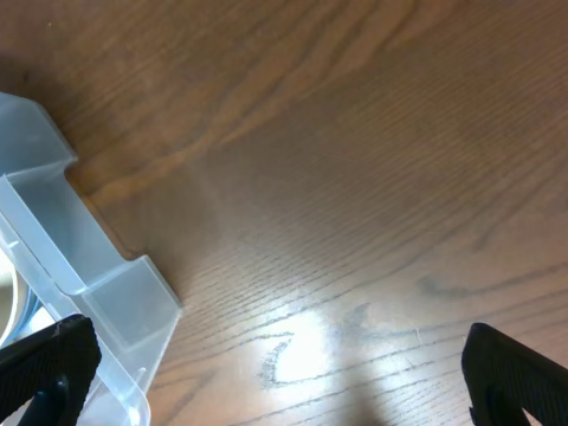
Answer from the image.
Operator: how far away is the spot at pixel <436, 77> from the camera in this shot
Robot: 0.295 m
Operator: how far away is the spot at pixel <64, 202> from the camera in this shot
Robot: 0.317 m
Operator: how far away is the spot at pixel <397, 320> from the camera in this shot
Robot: 0.340 m
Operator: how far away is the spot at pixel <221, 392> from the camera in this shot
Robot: 0.370 m
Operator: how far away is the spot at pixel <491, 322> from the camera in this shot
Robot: 0.335 m
